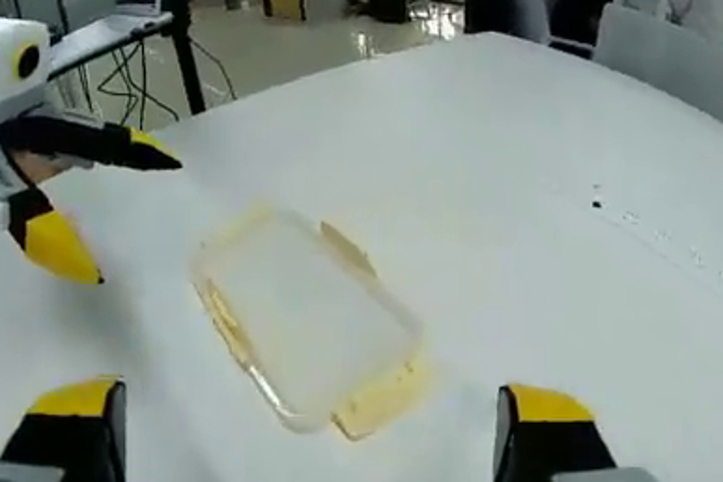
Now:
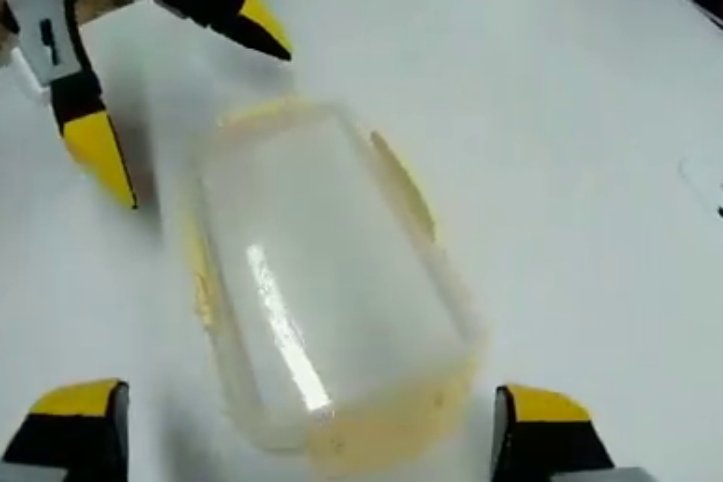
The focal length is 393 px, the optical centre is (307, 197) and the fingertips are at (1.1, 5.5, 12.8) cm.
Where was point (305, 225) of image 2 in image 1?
[286, 290]
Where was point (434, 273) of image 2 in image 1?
[381, 300]
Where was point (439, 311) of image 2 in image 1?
[391, 321]
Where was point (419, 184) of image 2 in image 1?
[360, 246]
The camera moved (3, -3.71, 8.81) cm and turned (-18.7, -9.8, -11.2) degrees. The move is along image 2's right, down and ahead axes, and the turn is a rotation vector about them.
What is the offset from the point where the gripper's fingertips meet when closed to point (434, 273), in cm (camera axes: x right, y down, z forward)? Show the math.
Match in image 1: (381, 300)
Lens distortion: small
With the camera's turn undone = (381, 300) rotated by (18.7, 9.8, 11.2) degrees = (440, 191)
Disparity in y = 191 - 273 = -82 px
Pixels from centre = 191 - 197 = -6 px
Depth = (focal length × move down - pixels from centre × move ahead) / disparity = (393 × (-3.71) - (-6) × 8.81) / (-82) = (-1458.03 - (-52.86)) / (-82) = -1405.17 / (-82) = 17.1 cm
Right of the camera ≈ 5.8 cm
Down from the camera ≈ 3.5 cm
From the fingertips = (right, down, depth) - fingertips = (5.8, 3.5, 17.1) - (1.1, 5.5, 12.8) = (4.7, -2.0, 4.3) cm
Between the fingers? no
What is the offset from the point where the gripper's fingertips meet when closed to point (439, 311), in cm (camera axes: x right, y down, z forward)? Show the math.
Match in image 1: (391, 321)
Lens distortion: small
With the camera's turn undone = (391, 321) rotated by (18.7, 9.8, 11.2) degrees = (444, 212)
Disparity in y = 212 - 311 = -99 px
Pixels from centre = 212 - 197 = 15 px
Depth = (focal length × move down - pixels from centre × move ahead) / disparity = (393 × (-3.71) - 15 × 8.81) / (-99) = (-1458.03 - 132.15) / (-99) = -1590.18 / (-99) = 16.1 cm
Right of the camera ≈ 5.8 cm
Down from the camera ≈ 5.0 cm
From the fingertips = (right, down, depth) - fingertips = (5.8, 5.0, 16.1) - (1.1, 5.5, 12.8) = (4.7, -0.5, 3.3) cm
Between the fingers? no
